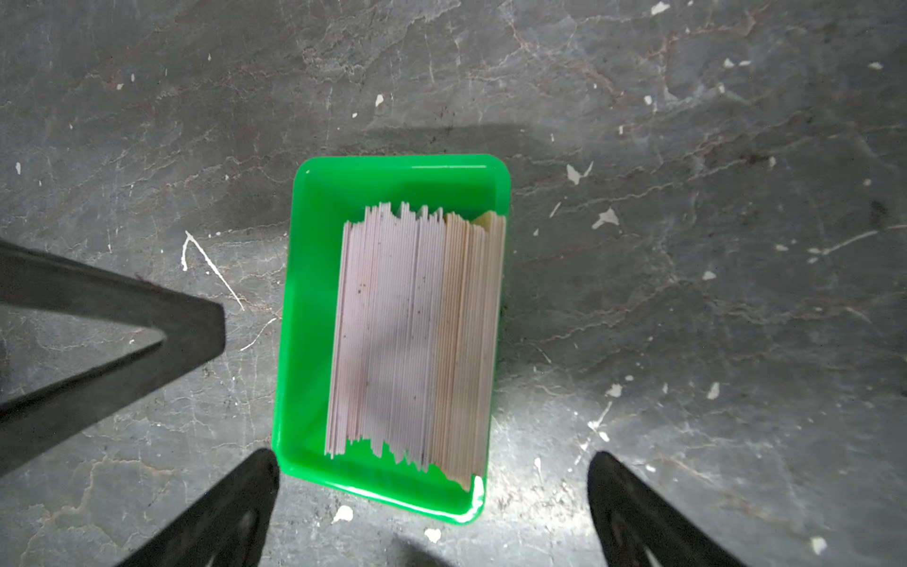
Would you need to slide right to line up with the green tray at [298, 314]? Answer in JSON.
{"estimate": false}
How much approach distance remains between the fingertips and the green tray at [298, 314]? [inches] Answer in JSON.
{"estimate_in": 2.4}
